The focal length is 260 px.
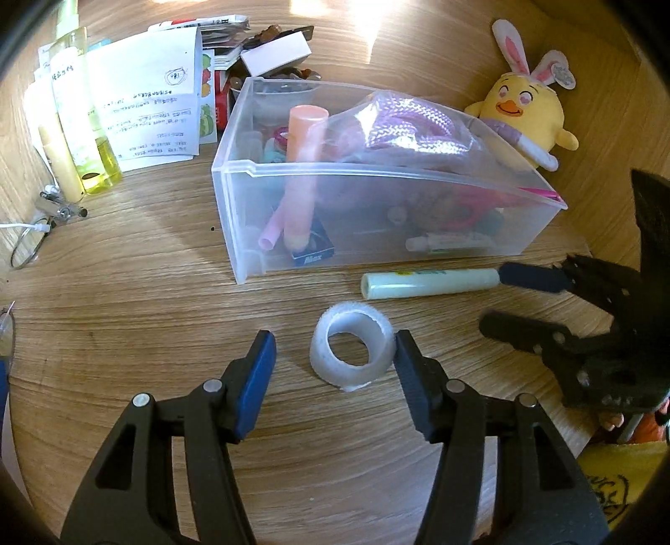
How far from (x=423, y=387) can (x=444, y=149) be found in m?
0.094

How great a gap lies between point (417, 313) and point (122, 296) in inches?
7.43

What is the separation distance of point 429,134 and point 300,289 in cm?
10.7

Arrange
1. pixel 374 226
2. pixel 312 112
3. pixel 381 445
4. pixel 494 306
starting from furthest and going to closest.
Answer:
1. pixel 494 306
2. pixel 374 226
3. pixel 381 445
4. pixel 312 112

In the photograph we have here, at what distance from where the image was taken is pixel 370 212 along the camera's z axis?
0.398 ft

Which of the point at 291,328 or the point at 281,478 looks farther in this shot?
the point at 291,328

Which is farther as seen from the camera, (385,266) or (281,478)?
(385,266)

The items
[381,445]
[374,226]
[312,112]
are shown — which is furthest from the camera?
[374,226]

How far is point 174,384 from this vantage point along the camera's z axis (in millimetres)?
103

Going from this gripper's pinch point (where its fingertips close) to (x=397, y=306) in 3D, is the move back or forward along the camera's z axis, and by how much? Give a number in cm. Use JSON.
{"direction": "forward", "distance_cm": 2.2}

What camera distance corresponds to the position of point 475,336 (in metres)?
0.148

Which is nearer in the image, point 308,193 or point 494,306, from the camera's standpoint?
point 308,193

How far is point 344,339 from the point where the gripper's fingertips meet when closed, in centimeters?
0.7

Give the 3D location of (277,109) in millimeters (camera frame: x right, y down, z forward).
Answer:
(-52, -148, 198)

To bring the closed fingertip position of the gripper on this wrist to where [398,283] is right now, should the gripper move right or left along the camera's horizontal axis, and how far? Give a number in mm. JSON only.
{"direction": "right", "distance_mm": 36}

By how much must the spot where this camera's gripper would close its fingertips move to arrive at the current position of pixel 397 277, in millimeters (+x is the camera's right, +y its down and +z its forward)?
(36, -32, 15)

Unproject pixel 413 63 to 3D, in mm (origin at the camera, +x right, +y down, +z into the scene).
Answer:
(121, -319, 285)

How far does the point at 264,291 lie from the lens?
5.67 inches

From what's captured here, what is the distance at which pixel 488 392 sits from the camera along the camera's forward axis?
0.126 metres

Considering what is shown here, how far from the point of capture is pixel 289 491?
84 millimetres

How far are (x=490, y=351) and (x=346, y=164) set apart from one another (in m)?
0.146

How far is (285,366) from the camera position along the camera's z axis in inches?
4.77

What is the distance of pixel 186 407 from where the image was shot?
64mm

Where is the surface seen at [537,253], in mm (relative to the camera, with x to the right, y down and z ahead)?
(224, -20, 219)

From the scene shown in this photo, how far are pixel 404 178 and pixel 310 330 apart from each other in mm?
90

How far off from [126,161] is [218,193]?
215 millimetres

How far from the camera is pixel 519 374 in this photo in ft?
0.443
